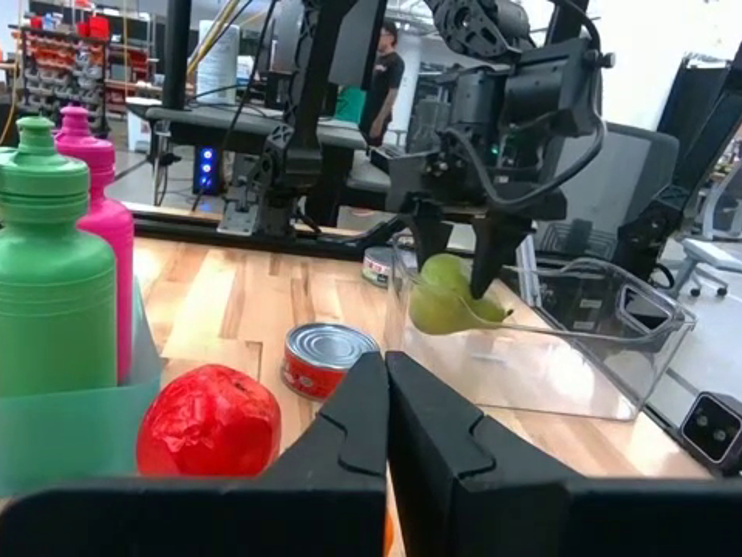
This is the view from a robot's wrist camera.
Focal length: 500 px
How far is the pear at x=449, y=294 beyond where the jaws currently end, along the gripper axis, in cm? Approximately 31.5cm
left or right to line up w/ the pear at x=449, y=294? Right
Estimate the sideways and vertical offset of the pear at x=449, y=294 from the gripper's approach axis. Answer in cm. Right: 8.5cm, down: 10.5cm
